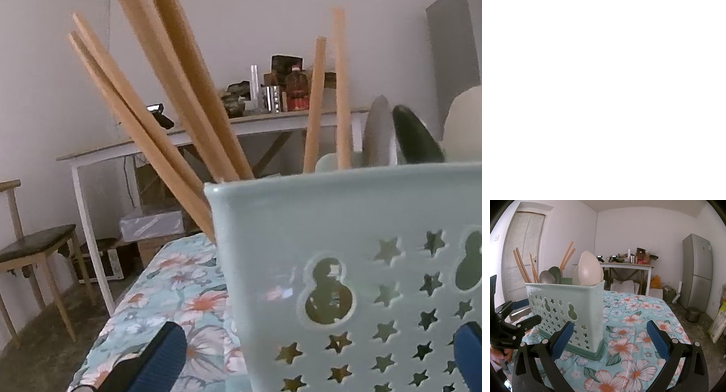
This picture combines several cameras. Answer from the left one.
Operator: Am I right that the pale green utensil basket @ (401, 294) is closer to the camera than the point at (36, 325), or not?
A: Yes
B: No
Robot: A
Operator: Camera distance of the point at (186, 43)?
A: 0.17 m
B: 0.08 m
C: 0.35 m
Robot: B
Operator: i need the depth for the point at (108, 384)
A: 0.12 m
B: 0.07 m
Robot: B
